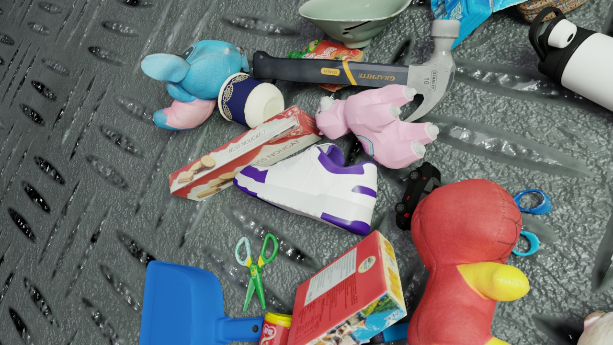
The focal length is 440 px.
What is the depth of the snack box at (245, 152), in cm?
72.7
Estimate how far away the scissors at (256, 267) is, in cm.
69.1
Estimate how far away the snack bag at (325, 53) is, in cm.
72.4
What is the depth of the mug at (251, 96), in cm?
74.2
